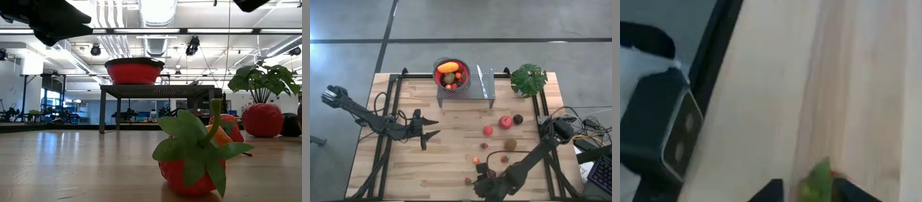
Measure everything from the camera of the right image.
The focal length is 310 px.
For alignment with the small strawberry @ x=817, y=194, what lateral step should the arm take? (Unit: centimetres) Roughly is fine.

The left/right gap between the gripper fingers and the small strawberry @ x=817, y=194 measures 1 cm right.

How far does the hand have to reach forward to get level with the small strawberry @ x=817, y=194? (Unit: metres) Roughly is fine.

Ignoring sideways offset, the small strawberry @ x=817, y=194 is ahead of the fingertips along the approach axis by 0.08 m.

